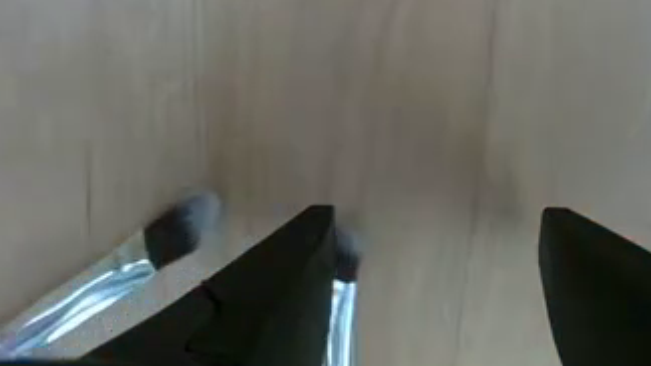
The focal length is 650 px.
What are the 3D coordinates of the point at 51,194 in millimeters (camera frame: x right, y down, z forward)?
(-47, 2, 116)

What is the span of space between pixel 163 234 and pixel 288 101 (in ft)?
0.10

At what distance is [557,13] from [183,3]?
0.06 meters

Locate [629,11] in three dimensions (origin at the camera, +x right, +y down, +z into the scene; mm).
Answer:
(49, -28, 99)

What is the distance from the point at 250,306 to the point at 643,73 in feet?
0.25

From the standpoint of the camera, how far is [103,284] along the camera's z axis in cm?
11.9

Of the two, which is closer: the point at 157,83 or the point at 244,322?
the point at 244,322

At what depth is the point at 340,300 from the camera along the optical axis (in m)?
0.12

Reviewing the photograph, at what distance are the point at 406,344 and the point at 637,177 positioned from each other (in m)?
0.05

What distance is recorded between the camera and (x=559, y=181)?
11.0 cm

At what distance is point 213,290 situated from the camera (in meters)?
0.07

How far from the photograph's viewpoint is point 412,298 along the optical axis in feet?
0.39

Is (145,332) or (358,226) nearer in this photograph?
(145,332)

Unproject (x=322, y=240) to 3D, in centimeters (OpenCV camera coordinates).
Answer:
(0.0, 0.8, 9.2)

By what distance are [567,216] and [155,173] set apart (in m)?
0.07

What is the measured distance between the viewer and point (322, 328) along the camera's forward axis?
0.313 feet

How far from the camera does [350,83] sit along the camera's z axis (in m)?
0.11

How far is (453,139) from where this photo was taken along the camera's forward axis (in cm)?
10.9

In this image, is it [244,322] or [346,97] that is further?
[346,97]

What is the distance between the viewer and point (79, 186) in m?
0.12

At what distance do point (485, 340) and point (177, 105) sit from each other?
0.07 metres
